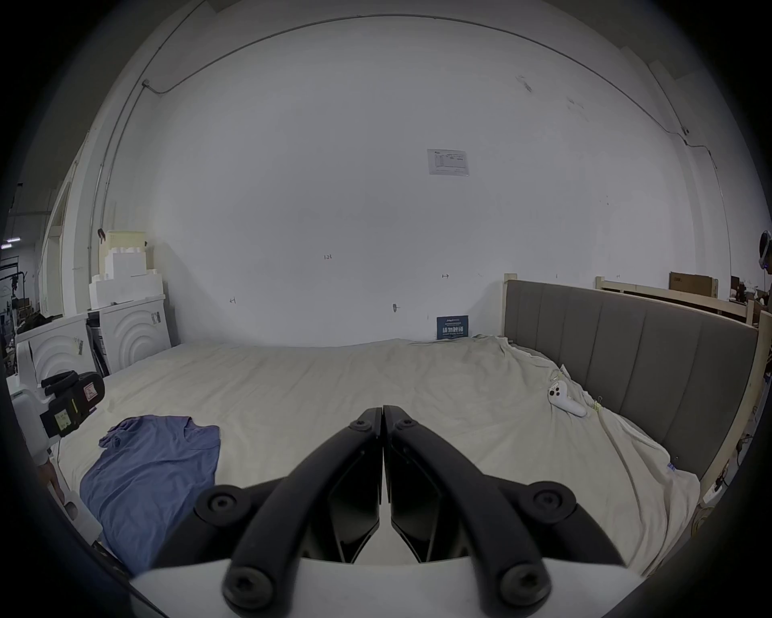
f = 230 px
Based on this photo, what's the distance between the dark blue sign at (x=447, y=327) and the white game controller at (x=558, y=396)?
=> 76.5 centimeters.
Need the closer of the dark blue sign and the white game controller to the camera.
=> The white game controller.
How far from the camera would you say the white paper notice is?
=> 105.9 centimeters.
